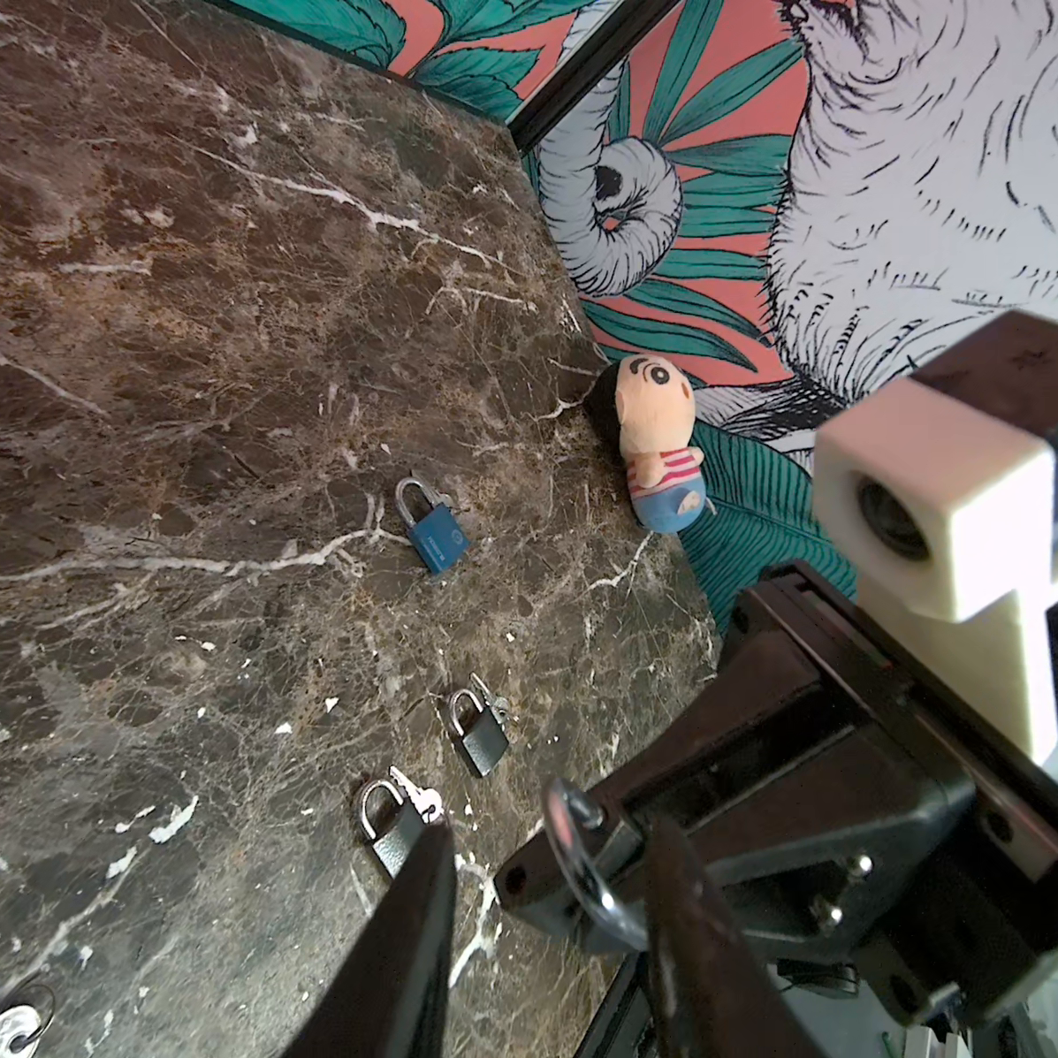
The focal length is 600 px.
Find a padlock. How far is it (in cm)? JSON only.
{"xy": [438, 539], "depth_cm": 40.5}
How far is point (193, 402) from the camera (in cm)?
32.5
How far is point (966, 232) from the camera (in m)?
0.549
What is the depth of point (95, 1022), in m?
0.224
